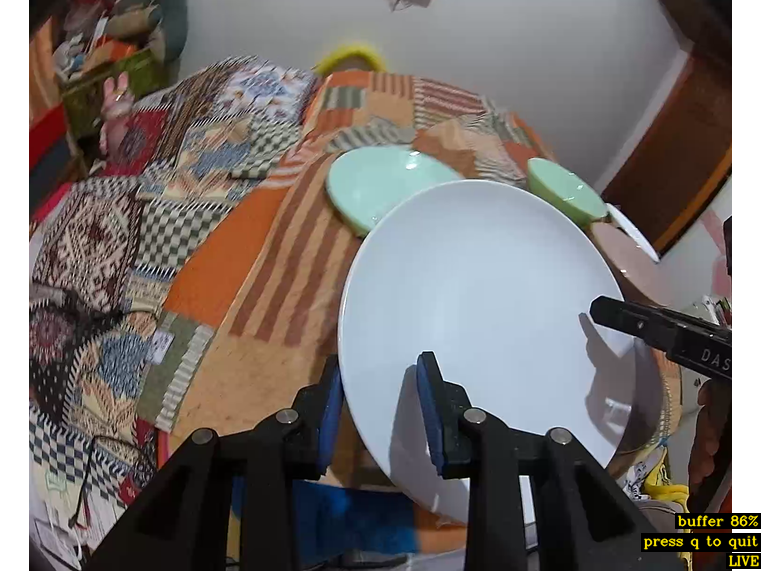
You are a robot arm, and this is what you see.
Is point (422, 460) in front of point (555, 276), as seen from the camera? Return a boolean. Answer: True
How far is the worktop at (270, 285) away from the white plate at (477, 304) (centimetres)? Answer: Approximately 16.3 cm
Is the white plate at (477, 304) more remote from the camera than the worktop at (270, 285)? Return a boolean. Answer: False
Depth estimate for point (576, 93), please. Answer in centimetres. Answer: Approximately 121.1 cm
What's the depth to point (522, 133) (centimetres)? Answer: Approximately 63.7 cm
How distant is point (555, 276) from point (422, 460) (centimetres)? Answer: Approximately 13.7 cm
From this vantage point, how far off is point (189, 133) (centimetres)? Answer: Approximately 44.3 cm
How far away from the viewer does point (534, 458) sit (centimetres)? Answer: Approximately 6.1 cm
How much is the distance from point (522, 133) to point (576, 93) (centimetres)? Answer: Approximately 130.5 cm
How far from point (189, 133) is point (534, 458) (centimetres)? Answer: Approximately 68.6 cm
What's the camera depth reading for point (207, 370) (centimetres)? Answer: Approximately 16.9 cm
